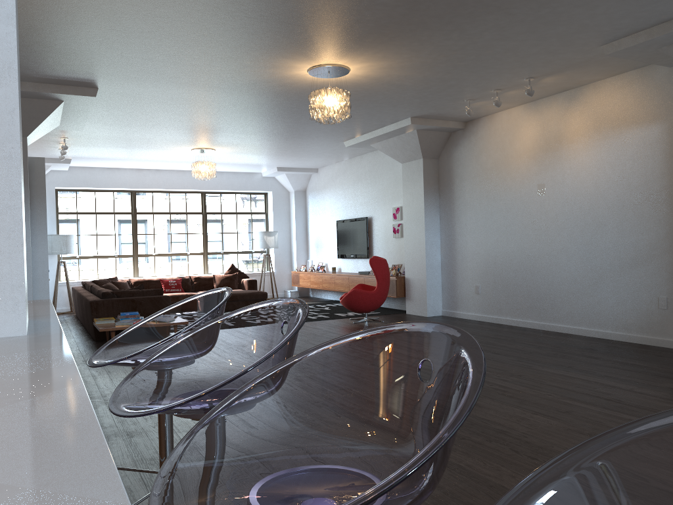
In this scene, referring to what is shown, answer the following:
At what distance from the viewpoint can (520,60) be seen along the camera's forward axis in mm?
5915

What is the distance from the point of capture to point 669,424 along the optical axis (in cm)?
56

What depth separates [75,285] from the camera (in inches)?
473

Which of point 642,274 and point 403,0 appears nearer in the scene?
point 403,0

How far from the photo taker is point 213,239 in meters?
13.7

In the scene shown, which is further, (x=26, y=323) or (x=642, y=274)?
(x=642, y=274)

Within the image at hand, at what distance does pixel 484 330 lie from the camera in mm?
7713

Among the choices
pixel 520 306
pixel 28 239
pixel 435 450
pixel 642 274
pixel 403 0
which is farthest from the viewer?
pixel 520 306

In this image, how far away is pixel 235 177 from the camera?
1359 cm

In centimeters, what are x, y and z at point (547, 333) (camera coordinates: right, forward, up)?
(265, 733, -101)

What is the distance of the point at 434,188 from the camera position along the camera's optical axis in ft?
30.9

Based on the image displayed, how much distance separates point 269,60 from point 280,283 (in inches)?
349

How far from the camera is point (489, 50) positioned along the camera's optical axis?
5.57 meters

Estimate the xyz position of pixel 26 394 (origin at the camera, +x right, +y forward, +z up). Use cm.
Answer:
(-65, 123, -30)

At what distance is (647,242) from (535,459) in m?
4.12

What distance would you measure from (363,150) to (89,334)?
579cm

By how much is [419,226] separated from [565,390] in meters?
5.23

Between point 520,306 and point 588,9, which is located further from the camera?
point 520,306

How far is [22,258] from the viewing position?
7.05 feet

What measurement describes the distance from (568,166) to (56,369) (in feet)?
22.5

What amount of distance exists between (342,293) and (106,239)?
5.25 metres

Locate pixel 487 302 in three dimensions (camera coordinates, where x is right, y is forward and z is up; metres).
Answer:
(2.21, 8.54, -0.74)

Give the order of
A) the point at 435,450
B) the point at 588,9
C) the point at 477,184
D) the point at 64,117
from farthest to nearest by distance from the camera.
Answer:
1. the point at 477,184
2. the point at 64,117
3. the point at 588,9
4. the point at 435,450
